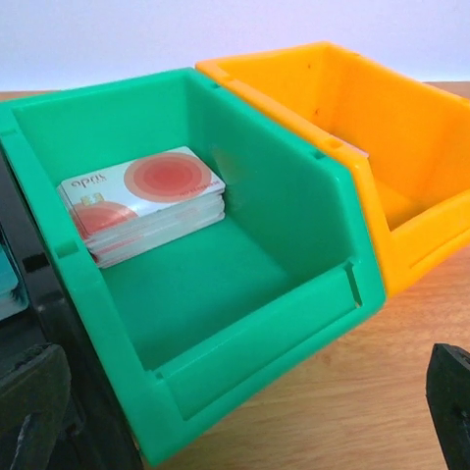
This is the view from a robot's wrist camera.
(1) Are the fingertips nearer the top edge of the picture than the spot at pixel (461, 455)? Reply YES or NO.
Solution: YES
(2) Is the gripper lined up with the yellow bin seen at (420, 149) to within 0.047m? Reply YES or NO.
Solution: NO
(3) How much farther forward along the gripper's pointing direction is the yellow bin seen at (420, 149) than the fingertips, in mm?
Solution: ~186mm
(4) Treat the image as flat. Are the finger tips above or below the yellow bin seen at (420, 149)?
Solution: below
